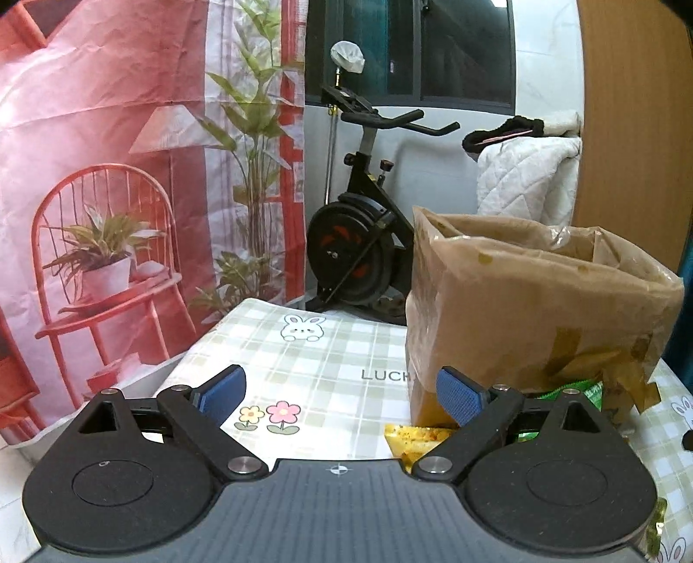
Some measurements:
The distance between the camera and point (495, 422) comes out to 76mm.
Between point (548, 55) and point (506, 251), the one that lies farther from the camera is point (548, 55).
Relative to the camera, point (504, 223) sits at a depth of 413mm.
Between point (573, 468) and point (576, 56), the more distant from the lens is point (576, 56).
